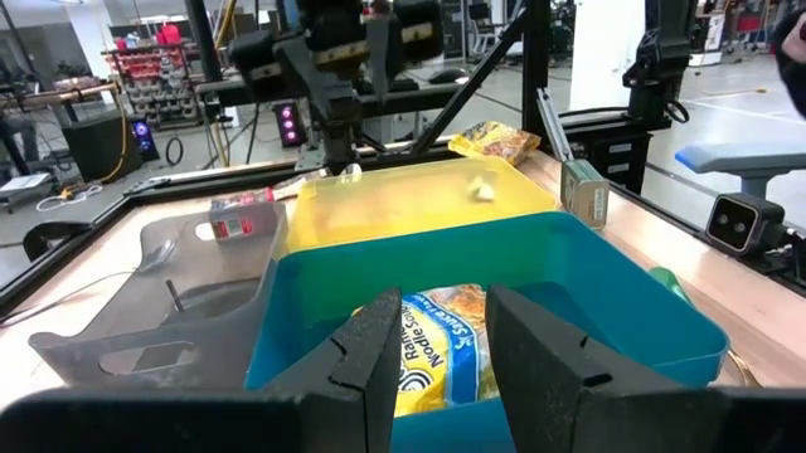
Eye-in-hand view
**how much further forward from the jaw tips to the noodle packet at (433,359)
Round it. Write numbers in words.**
Ten centimetres.

